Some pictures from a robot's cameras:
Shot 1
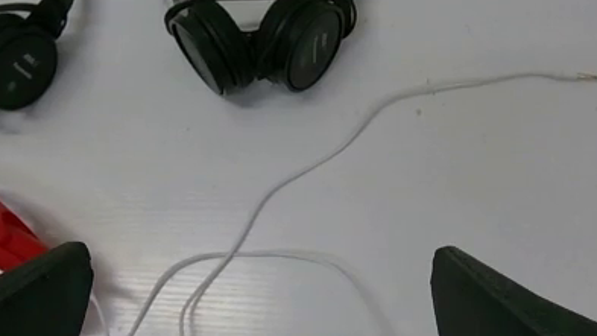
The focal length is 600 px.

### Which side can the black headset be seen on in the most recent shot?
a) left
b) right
a)

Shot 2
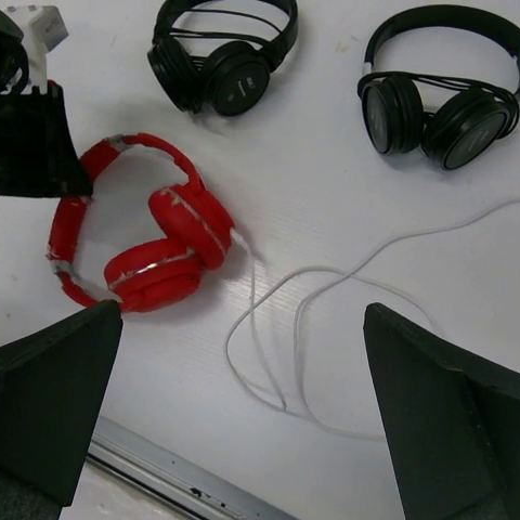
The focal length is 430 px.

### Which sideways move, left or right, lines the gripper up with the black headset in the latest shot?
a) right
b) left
a)

